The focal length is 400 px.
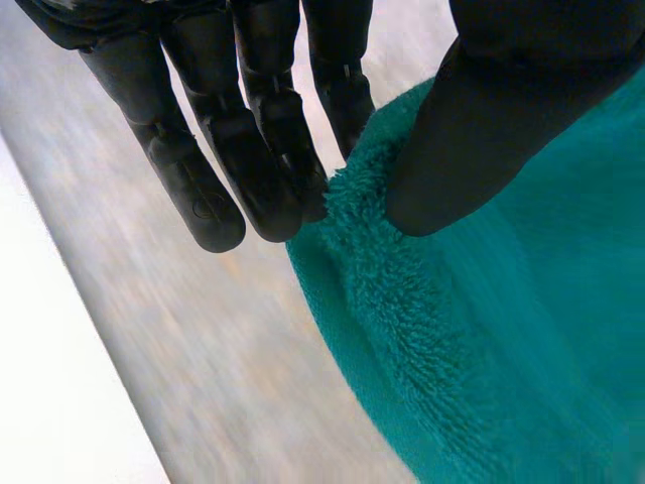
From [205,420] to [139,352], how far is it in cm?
14.2

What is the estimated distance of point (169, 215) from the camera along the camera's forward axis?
2.052ft

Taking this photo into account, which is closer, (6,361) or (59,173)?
(6,361)

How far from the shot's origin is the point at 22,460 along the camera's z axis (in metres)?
0.474

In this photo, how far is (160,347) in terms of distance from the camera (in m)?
0.577

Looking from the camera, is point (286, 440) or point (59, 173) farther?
point (59, 173)

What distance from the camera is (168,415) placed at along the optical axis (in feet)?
1.809

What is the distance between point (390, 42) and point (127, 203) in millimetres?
494

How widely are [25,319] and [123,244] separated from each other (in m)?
0.166

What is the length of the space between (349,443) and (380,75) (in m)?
0.538

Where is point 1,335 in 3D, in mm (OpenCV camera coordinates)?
(-442, 123, 538)

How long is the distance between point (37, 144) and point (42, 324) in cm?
33.4

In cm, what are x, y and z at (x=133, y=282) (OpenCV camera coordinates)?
(-29.3, 5.8, 60.8)

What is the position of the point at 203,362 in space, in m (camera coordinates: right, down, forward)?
(-0.172, 0.167, 0.562)

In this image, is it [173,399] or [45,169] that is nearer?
[173,399]

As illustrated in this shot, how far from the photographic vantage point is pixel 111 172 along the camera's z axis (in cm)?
66.0

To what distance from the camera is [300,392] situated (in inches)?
20.91

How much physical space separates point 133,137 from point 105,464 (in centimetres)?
49.5

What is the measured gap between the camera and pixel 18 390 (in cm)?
51.2

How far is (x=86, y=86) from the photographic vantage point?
0.710 m

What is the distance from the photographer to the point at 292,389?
534 mm
